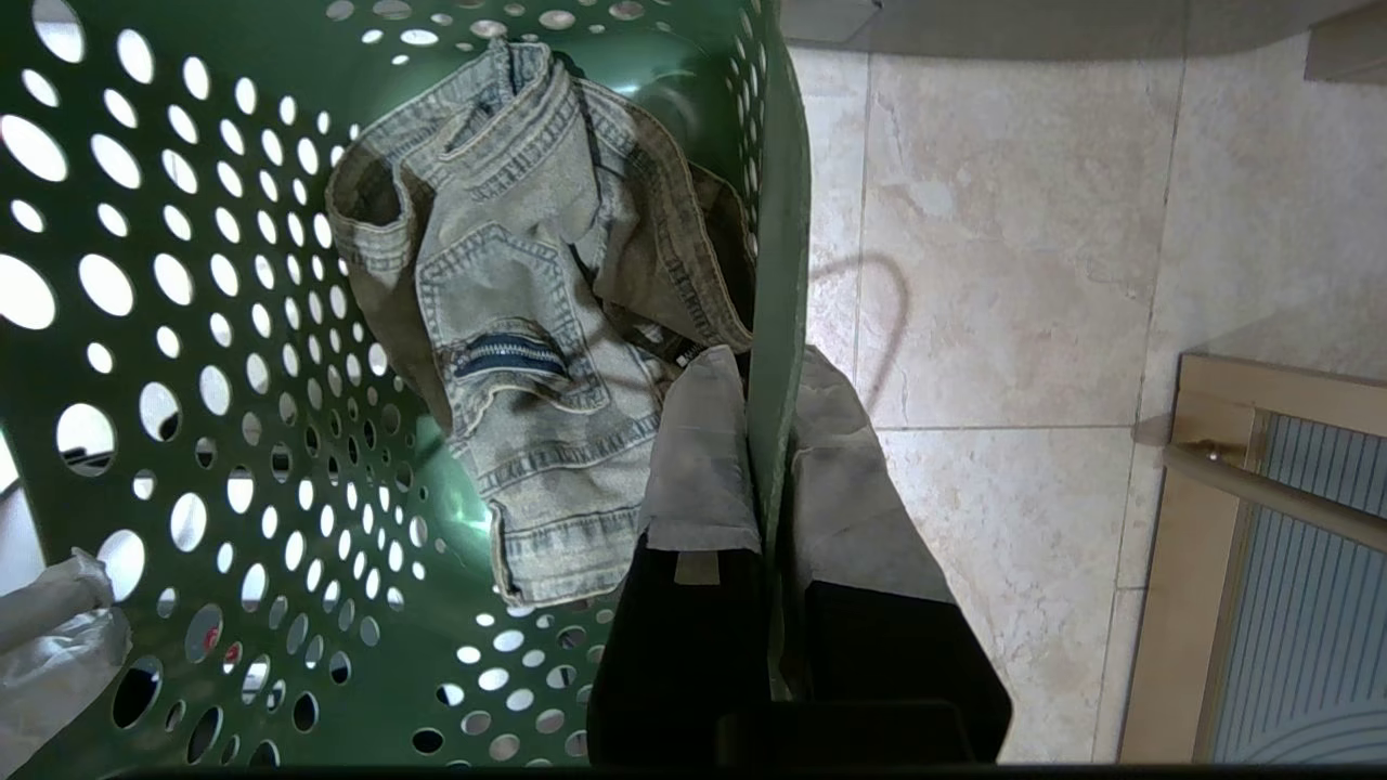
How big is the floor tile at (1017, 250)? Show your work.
Actual size ≈ 39.9 cm
Endpoints: (1010, 425), (1026, 63)
Size in the image = √((1026 − 1010)² + (425 − 63)²) = 362 px
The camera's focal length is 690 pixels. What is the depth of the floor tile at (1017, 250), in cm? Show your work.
Distance from the camera = focal length × actual size ÷ size in the image = 690 × 39.9 ÷ 362 = 76.1 cm
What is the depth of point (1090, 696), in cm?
90.1
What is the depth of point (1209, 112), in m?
0.74
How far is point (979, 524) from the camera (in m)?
0.83
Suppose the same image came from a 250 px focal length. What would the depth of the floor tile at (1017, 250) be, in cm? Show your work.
Distance from the camera = focal length × actual size ÷ size in the image = 250 × 39.9 ÷ 362 = 27.6 cm
